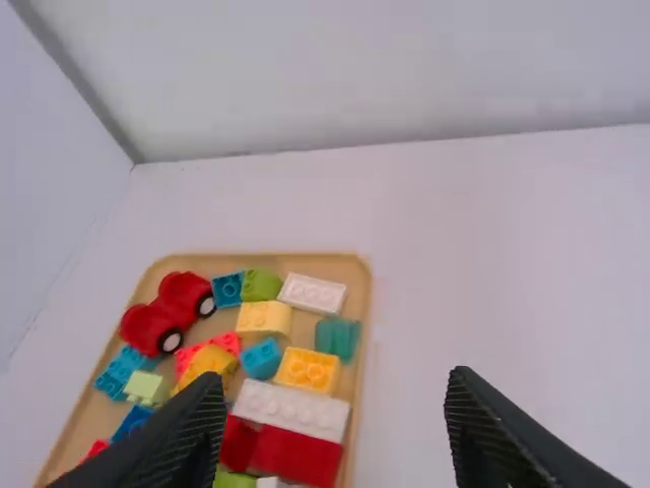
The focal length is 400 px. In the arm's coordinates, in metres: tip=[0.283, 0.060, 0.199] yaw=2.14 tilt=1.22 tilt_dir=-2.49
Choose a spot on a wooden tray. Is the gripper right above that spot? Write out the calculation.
Wooden tray: at (355, 266)
Going straight down, the gripper lands: below the image
Error right in the image ≈ -0.028 m
Error up in the image ≈ 0.229 m
Image right, in the arm's axes = (cos(yaw), sin(yaw)) = (cos(2.14), sin(2.14)) = (-0.539, 0.842)
Image up, in the arm's axes = (-sin(yaw), cos(yaw)) = (-0.842, -0.539)
Move = error right * image right + error up * image up = -0.028 * (-0.539, 0.842) + 0.229 * (-0.842, -0.539) = (-0.178, -0.147) m
Goal = tip + move = (0.283, 0.060) + (-0.178, -0.147) = (0.105, -0.087) m
Length of the move = sqrt((-0.178)^2 + (-0.147)^2) = 0.231 m
Lined up (within 0.02 m)? 0.231 >= 0.02, so no
